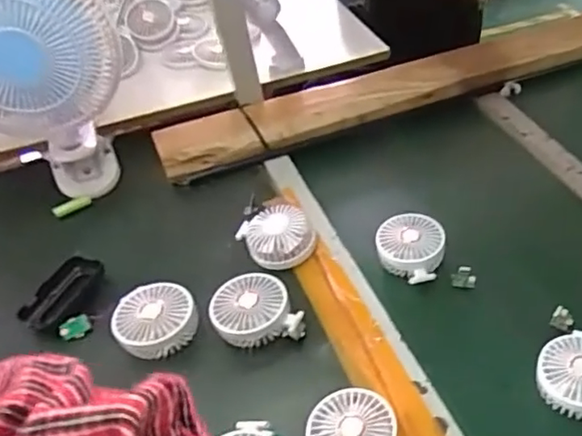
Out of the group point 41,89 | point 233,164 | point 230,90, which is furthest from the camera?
point 230,90

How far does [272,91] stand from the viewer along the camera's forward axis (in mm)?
1030

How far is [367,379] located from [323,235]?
0.739 ft

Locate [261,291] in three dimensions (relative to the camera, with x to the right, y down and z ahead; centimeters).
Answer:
(-2.9, 9.0, 71.4)

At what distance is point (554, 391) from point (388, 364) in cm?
18.5

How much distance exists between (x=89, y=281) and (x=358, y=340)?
373mm

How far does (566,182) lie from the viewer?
78.6 centimetres

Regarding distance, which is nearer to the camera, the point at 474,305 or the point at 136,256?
the point at 474,305

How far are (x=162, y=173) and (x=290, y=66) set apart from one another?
0.298m

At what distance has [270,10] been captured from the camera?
3.230 feet

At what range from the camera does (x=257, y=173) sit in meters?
0.908

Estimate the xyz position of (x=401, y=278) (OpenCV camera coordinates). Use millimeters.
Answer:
(147, 79, 736)

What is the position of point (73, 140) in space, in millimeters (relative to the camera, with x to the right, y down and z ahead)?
(-291, -104, 904)

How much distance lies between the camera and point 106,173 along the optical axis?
98.2 cm

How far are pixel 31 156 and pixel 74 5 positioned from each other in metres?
0.326

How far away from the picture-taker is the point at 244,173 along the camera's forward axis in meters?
0.917

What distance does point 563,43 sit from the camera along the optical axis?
37.69 inches

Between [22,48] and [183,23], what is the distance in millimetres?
470

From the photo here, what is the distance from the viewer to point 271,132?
3.064ft

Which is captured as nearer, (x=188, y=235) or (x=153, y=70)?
(x=188, y=235)

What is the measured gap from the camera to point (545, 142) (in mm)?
843

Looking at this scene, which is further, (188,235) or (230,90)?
(230,90)

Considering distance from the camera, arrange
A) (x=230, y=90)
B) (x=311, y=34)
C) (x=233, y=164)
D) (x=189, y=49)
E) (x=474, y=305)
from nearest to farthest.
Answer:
(x=474, y=305)
(x=233, y=164)
(x=230, y=90)
(x=189, y=49)
(x=311, y=34)
